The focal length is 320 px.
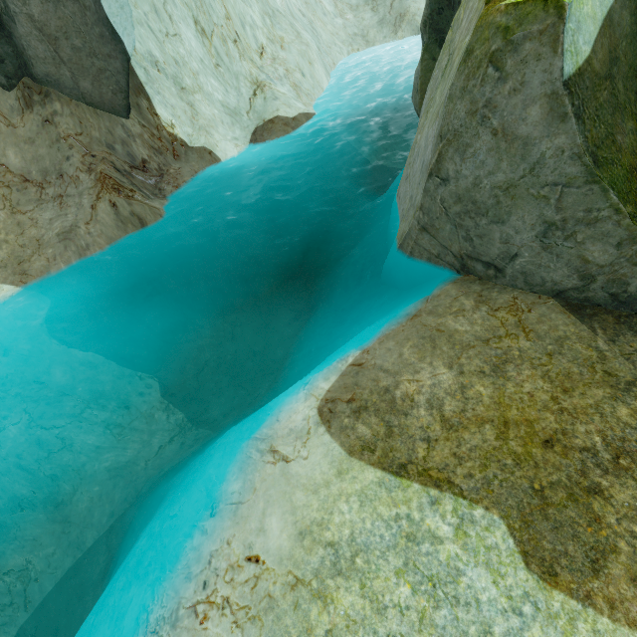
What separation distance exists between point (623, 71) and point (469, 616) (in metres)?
8.49

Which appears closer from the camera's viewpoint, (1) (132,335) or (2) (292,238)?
(1) (132,335)

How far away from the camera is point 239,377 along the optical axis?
46.9 feet

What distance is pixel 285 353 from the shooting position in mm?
13680

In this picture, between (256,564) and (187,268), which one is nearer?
(256,564)

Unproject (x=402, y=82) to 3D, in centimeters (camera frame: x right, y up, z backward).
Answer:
(767, 2155, -2903)

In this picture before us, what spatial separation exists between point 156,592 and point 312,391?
4.19 metres

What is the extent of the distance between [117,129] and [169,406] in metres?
12.5

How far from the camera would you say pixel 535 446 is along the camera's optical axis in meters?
5.12

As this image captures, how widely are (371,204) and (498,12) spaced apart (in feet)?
38.2

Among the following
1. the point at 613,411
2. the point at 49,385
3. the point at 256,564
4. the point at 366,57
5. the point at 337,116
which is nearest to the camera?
the point at 256,564

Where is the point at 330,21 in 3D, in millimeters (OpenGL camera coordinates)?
(1097, 26206, -28094)

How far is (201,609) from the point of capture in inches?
186

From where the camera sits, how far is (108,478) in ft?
36.4

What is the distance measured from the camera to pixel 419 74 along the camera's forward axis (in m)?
12.5

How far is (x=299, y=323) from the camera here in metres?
14.6

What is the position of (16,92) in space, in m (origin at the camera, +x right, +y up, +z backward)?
(-12.38, 9.28, -13.05)

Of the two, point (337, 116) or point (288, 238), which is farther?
point (337, 116)

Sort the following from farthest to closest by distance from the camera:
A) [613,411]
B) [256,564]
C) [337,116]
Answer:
[337,116]
[613,411]
[256,564]

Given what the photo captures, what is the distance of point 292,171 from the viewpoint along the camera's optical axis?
17.5 meters

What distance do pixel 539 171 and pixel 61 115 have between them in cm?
1729

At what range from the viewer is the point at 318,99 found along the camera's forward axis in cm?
2133

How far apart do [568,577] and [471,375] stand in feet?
9.92
